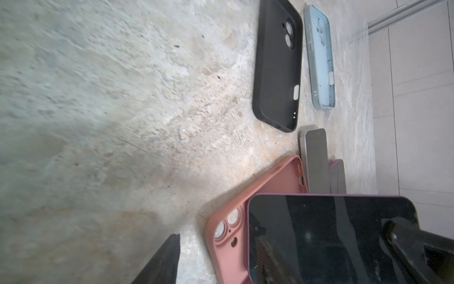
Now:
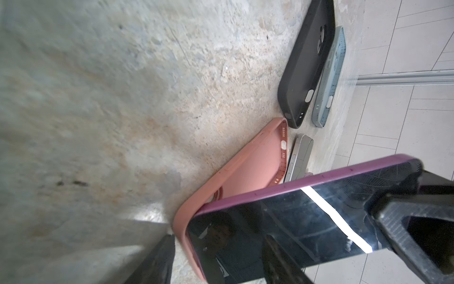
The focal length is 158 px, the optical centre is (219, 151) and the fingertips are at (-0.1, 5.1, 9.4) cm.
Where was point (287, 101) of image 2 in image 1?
[265, 117]
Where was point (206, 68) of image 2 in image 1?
[162, 143]
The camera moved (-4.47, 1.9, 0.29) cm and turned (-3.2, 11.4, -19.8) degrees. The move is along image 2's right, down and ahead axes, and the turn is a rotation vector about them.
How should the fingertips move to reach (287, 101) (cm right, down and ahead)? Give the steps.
Same point in image 1: (265, 117)
Lens distortion: small
Corrected for the turn = (265, 117) rotated by (3.2, -11.4, 19.8) degrees = (243, 121)
Parallax in x = 243 − 287 = -44 px
Pixels from centre = 243 − 219 = 24 px
Depth = (focal length × move right − pixels from centre × move ahead) ÷ parallax = (158 × (-4.47) − 24 × 0.29) ÷ (-44) = (-706.26 − 6.96) ÷ (-44) = -713.22 ÷ (-44) = 16.2 cm
Right of the camera ≈ 7.0 cm
Down from the camera ≈ -4.7 cm
From the fingertips = (right, down, depth) − fingertips = (7.0, -4.7, 16.2) − (-0.1, 5.1, 9.4) = (7.1, -9.8, 6.8) cm
If I closed now, would that point be between the fingertips? no
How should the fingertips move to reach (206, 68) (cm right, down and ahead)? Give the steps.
Same point in image 1: (162, 143)
Lens distortion: small
Corrected for the turn = (162, 143) rotated by (3.2, -11.4, 19.8) degrees = (132, 106)
Parallax in x = 132 − 206 = -74 px
Pixels from centre = 132 − 219 = -87 px
Depth = (focal length × move right − pixels from centre × move ahead) ÷ parallax = (158 × (-4.47) − (-87) × 0.29) ÷ (-74) = (-706.26 − (-25.23)) ÷ (-74) = -681.03 ÷ (-74) = 9.2 cm
Right of the camera ≈ -0.8 cm
Down from the camera ≈ -4.5 cm
From the fingertips = (right, down, depth) − fingertips = (-0.8, -4.5, 9.2) − (-0.1, 5.1, 9.4) = (-0.7, -9.6, -0.2) cm
If I closed now, would that point be between the fingertips? no
